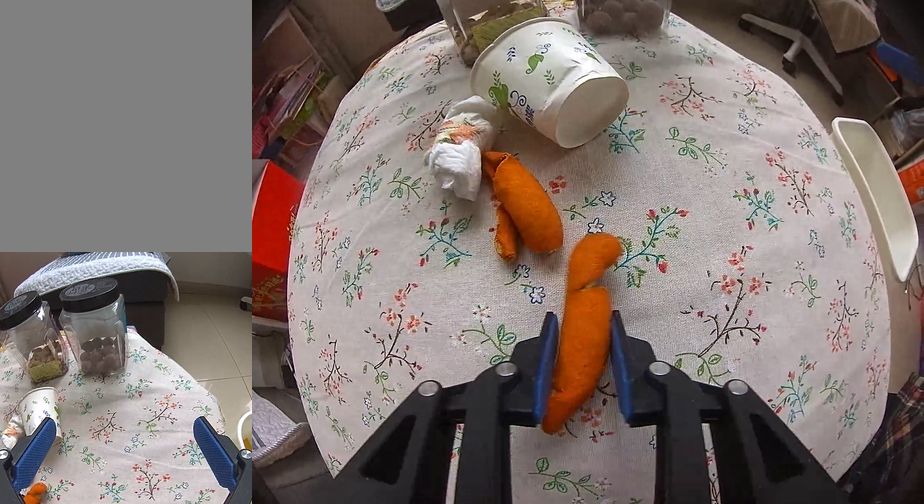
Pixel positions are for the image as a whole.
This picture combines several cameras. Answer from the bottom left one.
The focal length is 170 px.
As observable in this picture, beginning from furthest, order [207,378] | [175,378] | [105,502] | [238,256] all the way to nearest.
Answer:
1. [238,256]
2. [207,378]
3. [175,378]
4. [105,502]

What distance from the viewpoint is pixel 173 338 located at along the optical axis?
751mm

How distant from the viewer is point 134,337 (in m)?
0.375

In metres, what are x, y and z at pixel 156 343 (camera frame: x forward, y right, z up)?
(0.653, 0.120, 0.136)

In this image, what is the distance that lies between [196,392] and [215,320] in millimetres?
747

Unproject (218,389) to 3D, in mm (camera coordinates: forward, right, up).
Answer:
(568, 345, -45)

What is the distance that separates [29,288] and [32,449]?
61.2 cm

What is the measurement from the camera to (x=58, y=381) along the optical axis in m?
0.321

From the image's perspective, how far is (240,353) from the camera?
2.158 ft

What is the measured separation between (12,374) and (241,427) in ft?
1.595

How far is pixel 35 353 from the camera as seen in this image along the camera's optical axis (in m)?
0.271

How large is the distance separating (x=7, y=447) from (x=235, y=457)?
299 millimetres

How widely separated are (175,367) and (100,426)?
0.624ft

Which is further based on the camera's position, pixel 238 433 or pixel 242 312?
pixel 242 312

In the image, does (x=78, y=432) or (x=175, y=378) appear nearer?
(x=78, y=432)

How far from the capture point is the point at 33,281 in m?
0.471

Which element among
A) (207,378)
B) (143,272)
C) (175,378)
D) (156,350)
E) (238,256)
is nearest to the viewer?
(175,378)

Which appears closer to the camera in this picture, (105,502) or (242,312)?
(105,502)

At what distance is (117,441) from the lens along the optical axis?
0.239 metres

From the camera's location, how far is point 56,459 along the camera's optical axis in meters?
0.228

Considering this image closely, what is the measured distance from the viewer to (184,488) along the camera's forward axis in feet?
0.604

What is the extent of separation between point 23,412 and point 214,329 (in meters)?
0.881

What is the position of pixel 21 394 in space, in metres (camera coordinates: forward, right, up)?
(0.310, -0.222, -0.037)
